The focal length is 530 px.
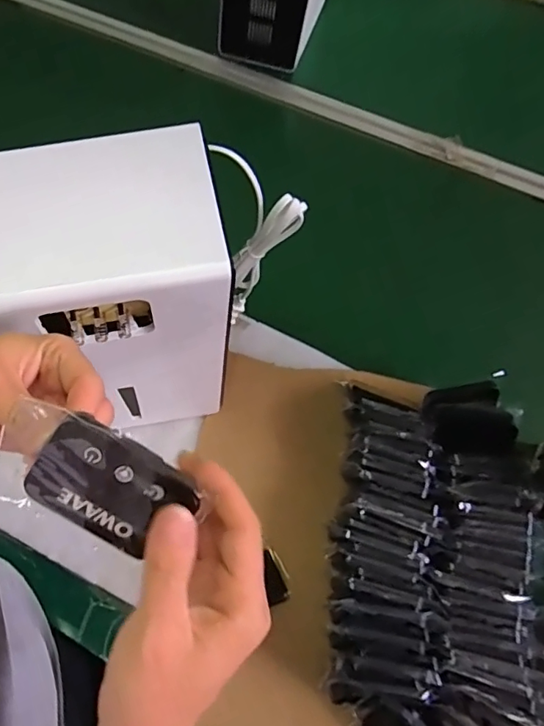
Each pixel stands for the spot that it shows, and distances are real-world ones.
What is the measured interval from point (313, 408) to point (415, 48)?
0.977m

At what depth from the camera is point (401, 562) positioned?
0.584 meters

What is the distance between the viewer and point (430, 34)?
122.4 centimetres

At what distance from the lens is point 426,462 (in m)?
0.627

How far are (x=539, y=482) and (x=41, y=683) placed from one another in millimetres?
523

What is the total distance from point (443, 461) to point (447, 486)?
2.7 centimetres

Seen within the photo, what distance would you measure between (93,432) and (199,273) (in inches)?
5.81

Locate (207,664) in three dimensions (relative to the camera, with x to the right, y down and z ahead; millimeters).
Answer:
(-33, 144, 255)

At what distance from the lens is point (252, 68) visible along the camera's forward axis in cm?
95.4

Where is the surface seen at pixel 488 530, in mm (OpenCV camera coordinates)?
(216, 173, 608)

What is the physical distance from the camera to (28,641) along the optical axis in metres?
0.412

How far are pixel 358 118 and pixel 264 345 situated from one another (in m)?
0.467

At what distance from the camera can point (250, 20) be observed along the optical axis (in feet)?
2.936

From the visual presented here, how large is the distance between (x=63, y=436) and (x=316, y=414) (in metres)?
0.471

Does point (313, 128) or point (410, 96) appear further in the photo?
point (410, 96)

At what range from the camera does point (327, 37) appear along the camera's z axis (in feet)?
4.018

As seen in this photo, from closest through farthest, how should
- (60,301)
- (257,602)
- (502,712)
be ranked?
(257,602) → (60,301) → (502,712)

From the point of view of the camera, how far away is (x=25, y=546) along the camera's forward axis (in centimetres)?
58.8

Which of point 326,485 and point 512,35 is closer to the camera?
point 326,485

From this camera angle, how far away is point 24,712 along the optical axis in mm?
369

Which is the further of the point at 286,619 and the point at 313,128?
the point at 313,128

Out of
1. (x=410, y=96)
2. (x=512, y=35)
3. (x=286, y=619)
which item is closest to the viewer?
(x=286, y=619)

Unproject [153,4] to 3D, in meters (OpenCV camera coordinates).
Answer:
(-0.346, -1.024, 1.450)
